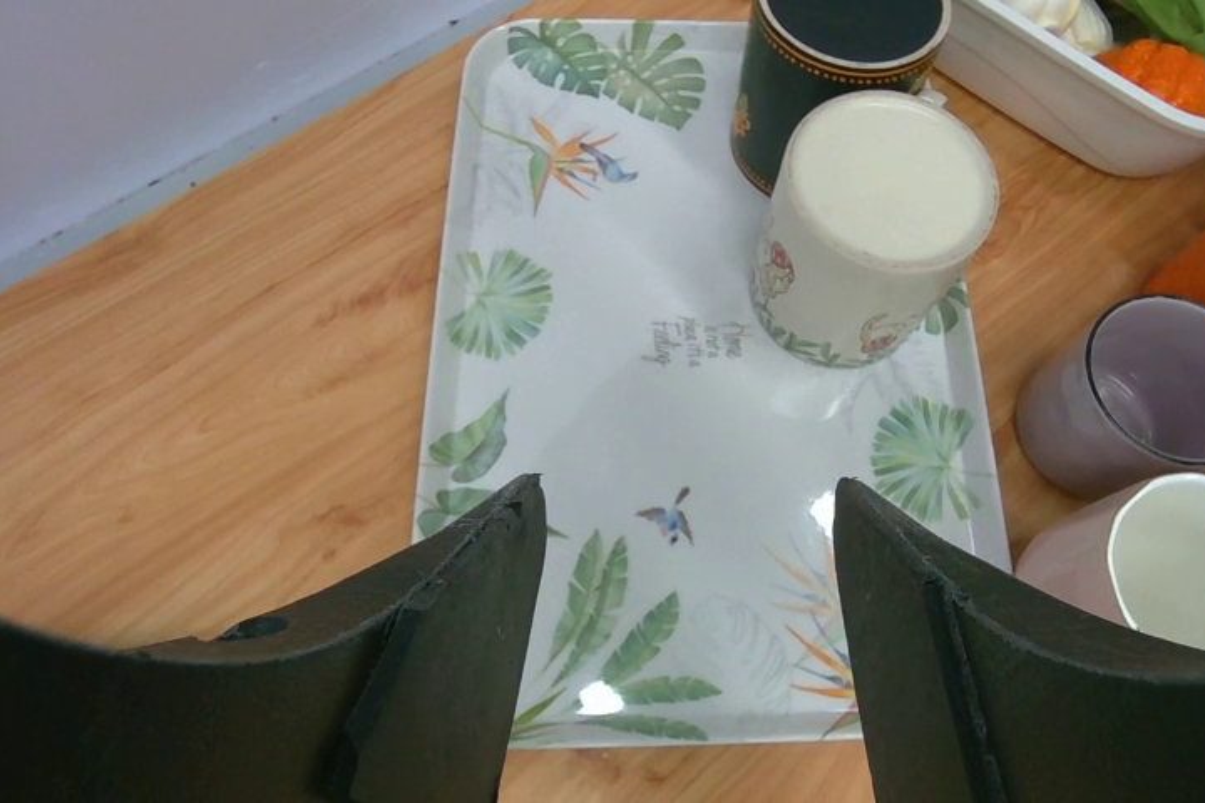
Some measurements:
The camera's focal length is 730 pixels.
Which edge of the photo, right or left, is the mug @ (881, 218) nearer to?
right

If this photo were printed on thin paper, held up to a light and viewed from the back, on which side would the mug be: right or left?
left

